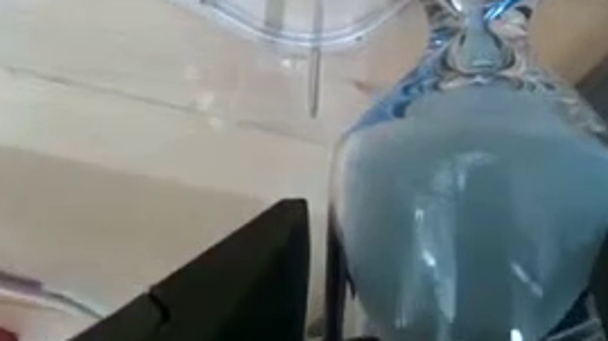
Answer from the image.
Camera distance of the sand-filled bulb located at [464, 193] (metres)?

approximately 0.082 m

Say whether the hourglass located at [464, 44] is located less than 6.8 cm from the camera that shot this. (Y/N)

N

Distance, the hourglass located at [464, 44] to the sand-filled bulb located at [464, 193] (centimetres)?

approximately 2.1 cm

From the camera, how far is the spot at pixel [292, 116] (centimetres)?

approximately 24.0 cm

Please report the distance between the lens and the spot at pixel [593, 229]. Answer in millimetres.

approximately 84 mm

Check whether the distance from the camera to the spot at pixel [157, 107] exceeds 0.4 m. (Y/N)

N

